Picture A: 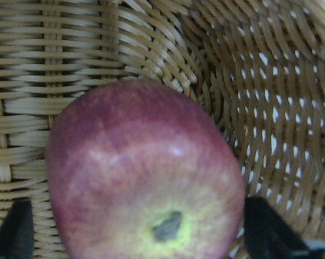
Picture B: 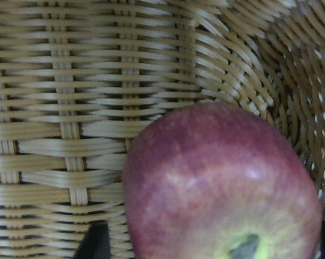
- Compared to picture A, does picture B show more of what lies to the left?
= yes
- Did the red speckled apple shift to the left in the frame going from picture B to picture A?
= yes
